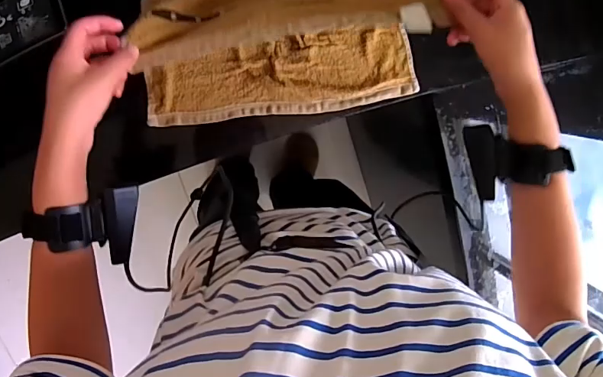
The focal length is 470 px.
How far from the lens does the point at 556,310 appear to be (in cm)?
36.9

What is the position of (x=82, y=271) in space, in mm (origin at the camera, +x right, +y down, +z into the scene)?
(-178, 64, 348)

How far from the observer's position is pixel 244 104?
54.4 centimetres

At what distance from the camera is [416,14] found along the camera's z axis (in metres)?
0.408

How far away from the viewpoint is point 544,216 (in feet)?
1.228

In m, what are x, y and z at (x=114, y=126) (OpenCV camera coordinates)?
(-0.301, -0.107, 0.722)

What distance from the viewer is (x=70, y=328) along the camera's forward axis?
33.6cm

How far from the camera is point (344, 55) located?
1.810 feet

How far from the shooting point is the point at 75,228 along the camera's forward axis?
344 mm

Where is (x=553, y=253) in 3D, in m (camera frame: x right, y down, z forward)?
(0.224, 0.051, 0.371)

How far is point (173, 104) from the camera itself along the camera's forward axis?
0.530 m

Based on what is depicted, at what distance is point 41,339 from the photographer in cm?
33.1
